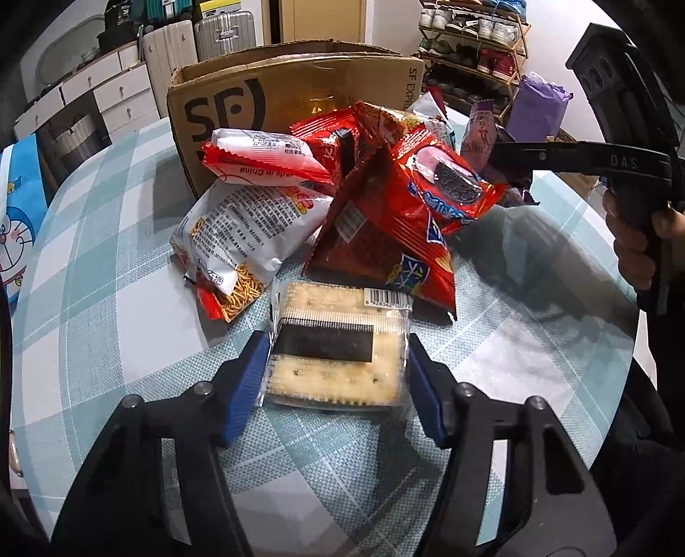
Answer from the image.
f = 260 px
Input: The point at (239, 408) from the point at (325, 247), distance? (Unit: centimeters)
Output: 12.5
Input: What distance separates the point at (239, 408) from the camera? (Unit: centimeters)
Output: 8.0
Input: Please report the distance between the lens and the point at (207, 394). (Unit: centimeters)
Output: 7.5
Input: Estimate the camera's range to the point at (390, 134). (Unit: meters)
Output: 0.207
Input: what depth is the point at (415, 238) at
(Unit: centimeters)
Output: 15.3
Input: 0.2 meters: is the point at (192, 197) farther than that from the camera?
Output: Yes
